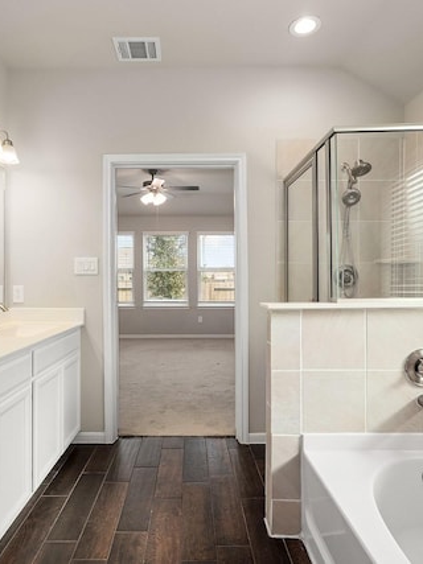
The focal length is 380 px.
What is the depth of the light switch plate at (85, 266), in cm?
264.8
